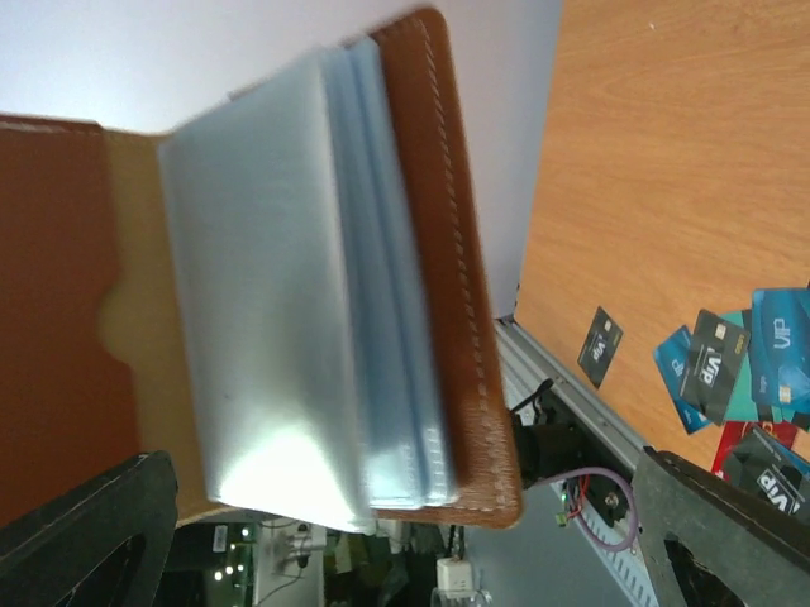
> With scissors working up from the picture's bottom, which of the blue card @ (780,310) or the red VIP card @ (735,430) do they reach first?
The red VIP card
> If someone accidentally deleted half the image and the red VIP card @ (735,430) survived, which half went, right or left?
Left
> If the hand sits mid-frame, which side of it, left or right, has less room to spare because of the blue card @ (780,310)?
Right
